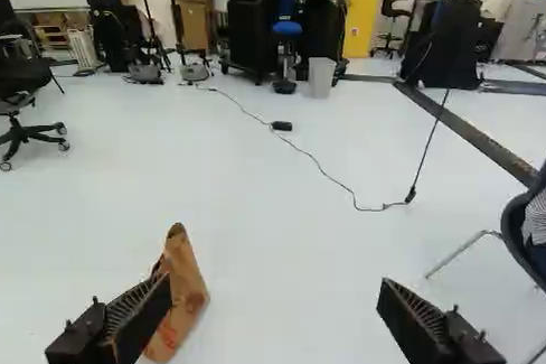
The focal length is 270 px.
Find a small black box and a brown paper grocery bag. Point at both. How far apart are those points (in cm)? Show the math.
Small black box: pixel (280, 126), depth ≈ 252.1 cm
Brown paper grocery bag: pixel (185, 290), depth ≈ 100.4 cm
Offset in the image plane ≈ 123.7 cm
Depth offset = 252.1 − 100.4 = 151.7 cm
Distance = √(offset in the image plane² + depth offset²) = √(123.7² + 151.7²) = 195.7 cm
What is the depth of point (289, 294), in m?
1.189
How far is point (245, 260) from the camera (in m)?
1.328
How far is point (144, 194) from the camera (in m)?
1.736
